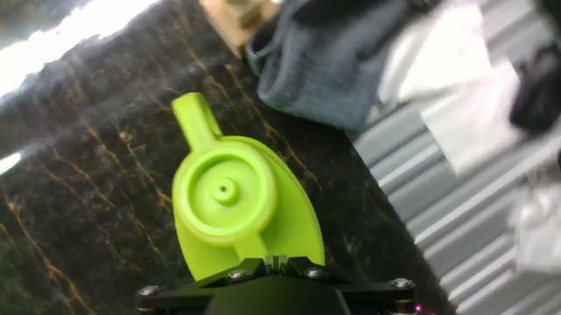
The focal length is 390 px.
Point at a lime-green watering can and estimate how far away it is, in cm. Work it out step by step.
Location: (246, 218)
Edge pixels: (173, 189), (293, 174)
Apparent size = √((293 - 173)² + (189 - 174)²) = 121 px
Real size ≈ 9.9 cm
Distance from the camera = focal length · real size / apparent size = 390 · 9.9 / 121 = 31.9 cm
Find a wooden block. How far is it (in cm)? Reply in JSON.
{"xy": [237, 34], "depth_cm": 40.6}
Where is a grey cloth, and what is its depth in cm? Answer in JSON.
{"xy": [318, 52], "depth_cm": 42.3}
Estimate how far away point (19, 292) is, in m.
0.45
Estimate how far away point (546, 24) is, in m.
0.49
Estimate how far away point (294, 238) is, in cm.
32.6
